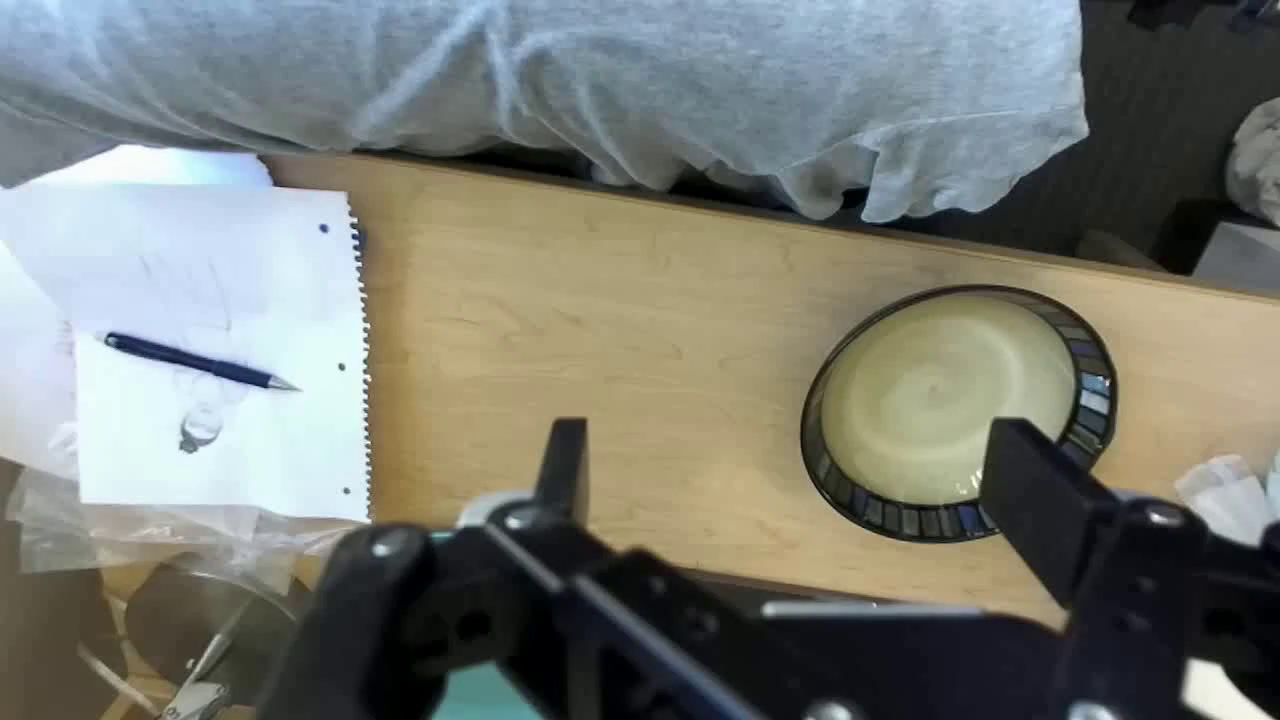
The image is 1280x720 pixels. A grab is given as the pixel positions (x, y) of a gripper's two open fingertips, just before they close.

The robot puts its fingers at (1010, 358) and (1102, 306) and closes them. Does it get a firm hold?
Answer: Yes

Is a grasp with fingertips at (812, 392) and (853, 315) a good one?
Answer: No

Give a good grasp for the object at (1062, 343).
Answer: [[795, 466], [893, 419]]

